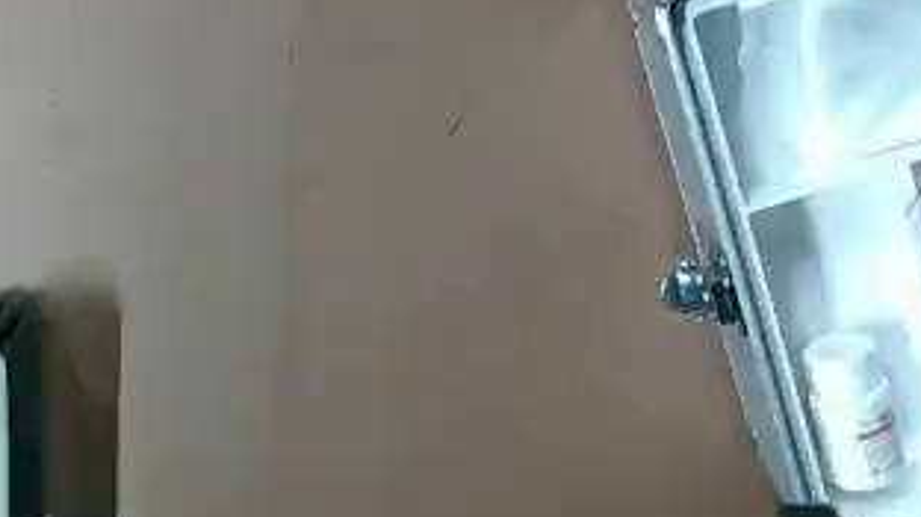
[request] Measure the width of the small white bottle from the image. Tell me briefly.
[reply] 3.1 centimetres wide.
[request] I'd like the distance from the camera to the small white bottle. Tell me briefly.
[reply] Its depth is about 46.3 centimetres.
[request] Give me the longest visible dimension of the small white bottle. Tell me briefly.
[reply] I'd say 6.3 centimetres.
